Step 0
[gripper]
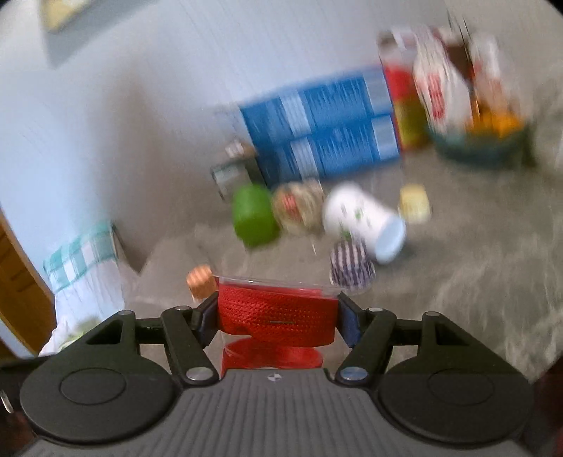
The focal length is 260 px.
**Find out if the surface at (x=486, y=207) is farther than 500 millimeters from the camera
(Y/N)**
N.

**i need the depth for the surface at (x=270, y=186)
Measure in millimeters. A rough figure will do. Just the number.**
553

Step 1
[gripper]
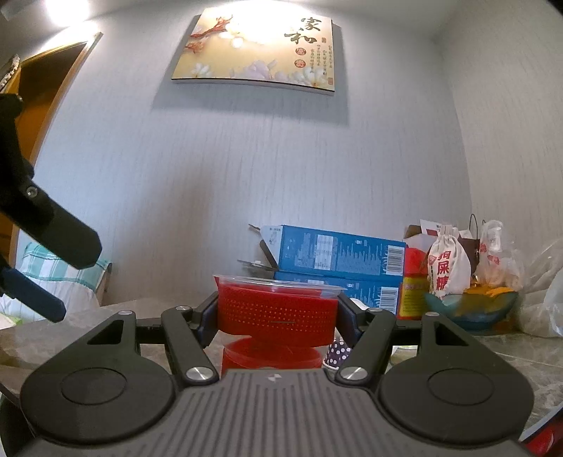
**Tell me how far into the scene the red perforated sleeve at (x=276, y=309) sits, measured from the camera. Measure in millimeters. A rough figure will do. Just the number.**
114

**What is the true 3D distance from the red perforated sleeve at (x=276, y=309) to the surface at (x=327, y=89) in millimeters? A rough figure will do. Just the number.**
1052

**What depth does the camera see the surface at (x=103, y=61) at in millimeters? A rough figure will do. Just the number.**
925

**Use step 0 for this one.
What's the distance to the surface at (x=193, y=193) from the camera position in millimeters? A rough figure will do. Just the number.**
789

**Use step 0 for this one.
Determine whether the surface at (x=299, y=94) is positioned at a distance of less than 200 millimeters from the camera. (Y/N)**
N.

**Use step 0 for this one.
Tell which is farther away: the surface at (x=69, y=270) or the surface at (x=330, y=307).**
surface at (x=69, y=270)

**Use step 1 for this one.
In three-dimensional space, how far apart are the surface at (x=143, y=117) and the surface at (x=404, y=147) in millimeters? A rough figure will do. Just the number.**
1073

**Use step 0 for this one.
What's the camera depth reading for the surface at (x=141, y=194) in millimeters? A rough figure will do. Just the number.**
770

